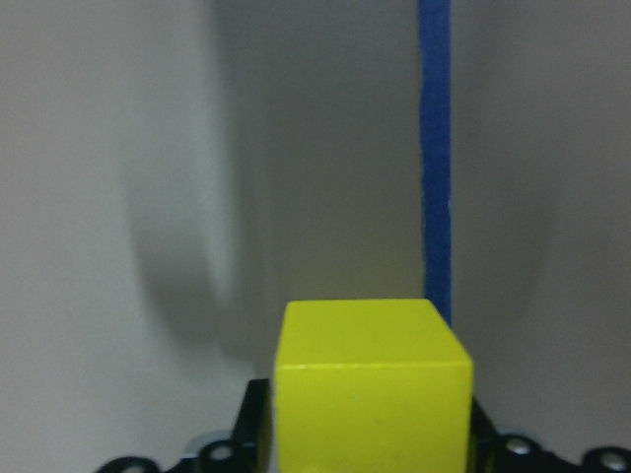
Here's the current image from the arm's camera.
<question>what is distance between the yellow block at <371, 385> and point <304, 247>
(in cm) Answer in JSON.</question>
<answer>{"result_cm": 5.6}</answer>
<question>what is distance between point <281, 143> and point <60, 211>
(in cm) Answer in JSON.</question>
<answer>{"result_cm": 7.9}</answer>
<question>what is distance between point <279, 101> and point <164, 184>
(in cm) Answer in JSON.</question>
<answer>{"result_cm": 4.8}</answer>
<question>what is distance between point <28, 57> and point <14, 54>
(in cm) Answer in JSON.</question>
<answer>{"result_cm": 0.4}</answer>
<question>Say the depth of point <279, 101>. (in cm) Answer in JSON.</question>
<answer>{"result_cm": 14.9}</answer>
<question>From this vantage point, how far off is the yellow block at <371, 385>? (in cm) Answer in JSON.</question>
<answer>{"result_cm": 11.8}</answer>
